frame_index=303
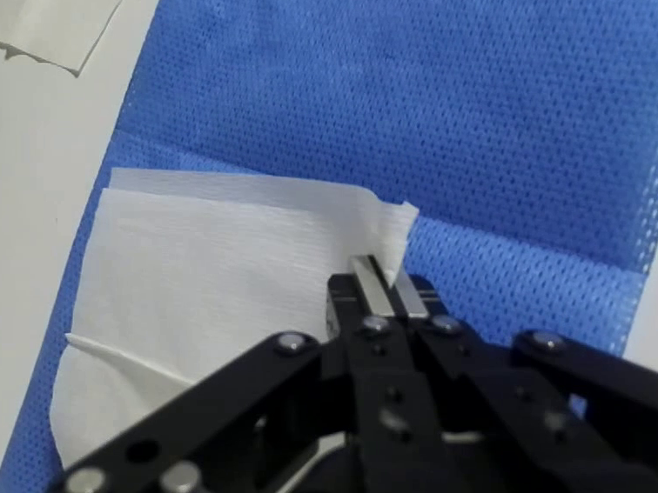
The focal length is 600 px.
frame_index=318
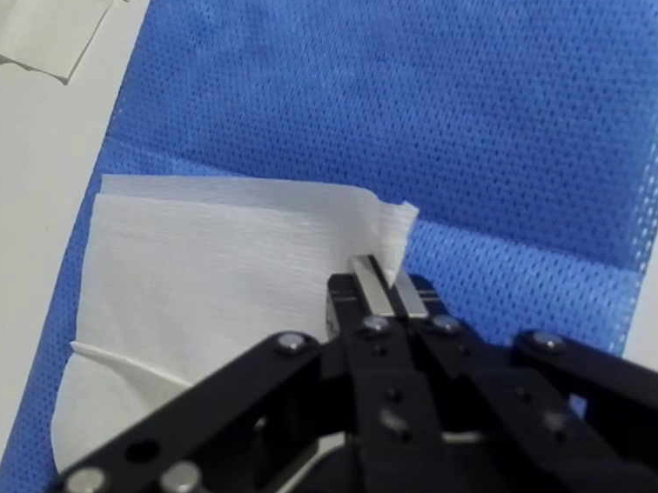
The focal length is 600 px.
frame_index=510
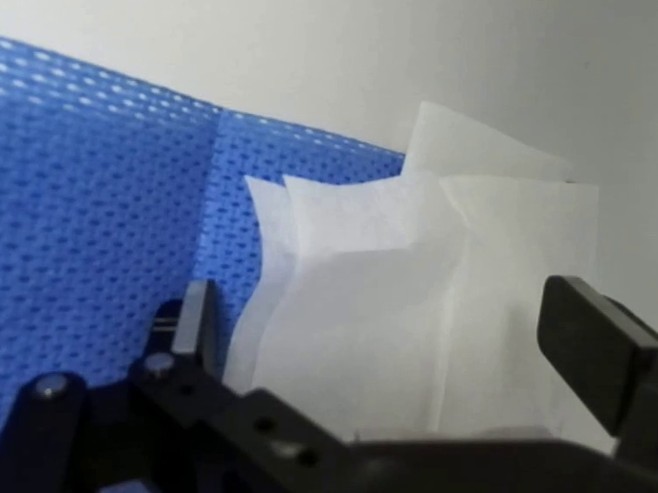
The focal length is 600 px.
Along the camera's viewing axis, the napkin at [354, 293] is 18.9 cm out.
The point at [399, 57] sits 18.9 cm from the camera.
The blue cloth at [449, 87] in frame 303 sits 26.7 cm from the camera.
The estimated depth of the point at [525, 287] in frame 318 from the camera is 23.9 cm.
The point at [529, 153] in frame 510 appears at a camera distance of 24.0 cm.
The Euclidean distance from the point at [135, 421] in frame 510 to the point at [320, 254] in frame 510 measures 8.2 cm.
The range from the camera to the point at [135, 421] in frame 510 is 10.7 cm.
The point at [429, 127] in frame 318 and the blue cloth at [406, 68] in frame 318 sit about 3.1 cm from each other.
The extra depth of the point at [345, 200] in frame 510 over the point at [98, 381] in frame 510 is 3.8 cm.
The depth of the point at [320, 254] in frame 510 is 17.6 cm.
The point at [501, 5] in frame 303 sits 26.5 cm from the camera.
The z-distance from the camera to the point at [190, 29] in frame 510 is 14.3 cm.
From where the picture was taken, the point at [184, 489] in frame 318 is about 8.2 cm away.
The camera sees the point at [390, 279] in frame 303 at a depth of 16.3 cm.
